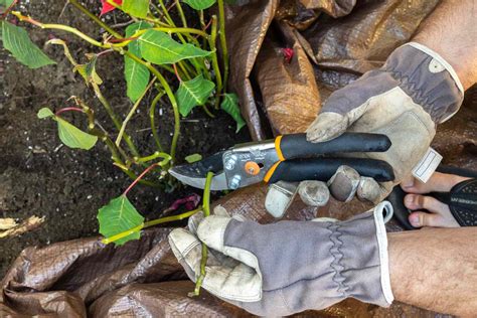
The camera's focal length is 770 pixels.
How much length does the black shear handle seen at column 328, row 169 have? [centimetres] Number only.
11.8
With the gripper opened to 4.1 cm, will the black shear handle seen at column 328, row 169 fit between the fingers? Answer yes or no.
yes
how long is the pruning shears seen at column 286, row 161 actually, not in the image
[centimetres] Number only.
21.1
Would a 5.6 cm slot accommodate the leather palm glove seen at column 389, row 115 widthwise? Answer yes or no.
no
